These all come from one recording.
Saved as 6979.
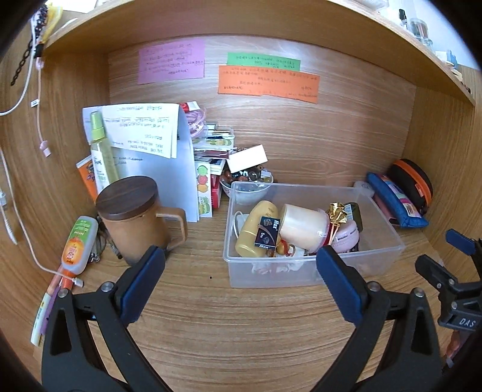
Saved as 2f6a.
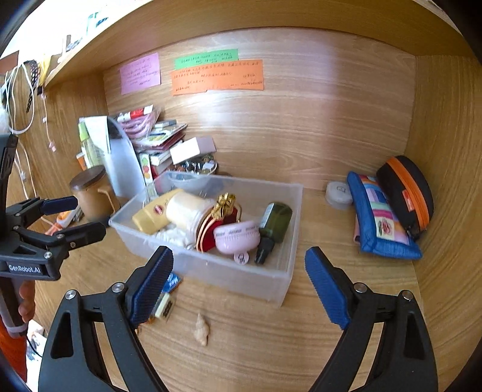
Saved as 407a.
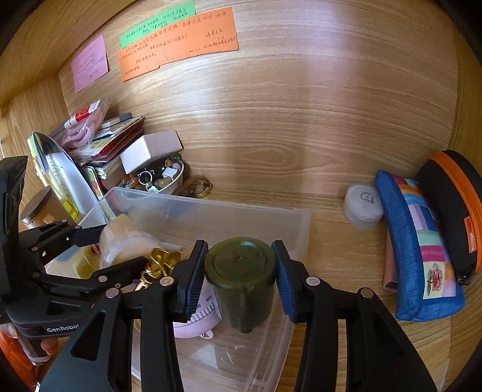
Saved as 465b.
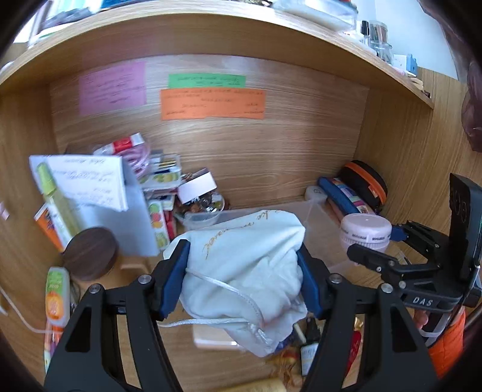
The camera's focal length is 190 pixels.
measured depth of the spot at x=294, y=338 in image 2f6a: 6.3 inches.
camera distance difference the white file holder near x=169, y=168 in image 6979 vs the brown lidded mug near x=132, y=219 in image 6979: 3.9 inches.
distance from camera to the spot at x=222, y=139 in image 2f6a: 15.6 inches.
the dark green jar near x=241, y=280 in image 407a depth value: 3.4 inches.
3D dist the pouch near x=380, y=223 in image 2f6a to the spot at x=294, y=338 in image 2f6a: 7.6 inches.
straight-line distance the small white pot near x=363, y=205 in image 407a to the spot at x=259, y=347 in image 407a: 8.1 inches.
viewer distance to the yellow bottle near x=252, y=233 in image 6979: 9.3 inches.
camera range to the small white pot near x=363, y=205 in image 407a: 8.0 inches.
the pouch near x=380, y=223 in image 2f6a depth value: 8.3 inches.
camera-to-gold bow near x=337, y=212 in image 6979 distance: 9.5 inches.
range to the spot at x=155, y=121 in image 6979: 7.9 inches.
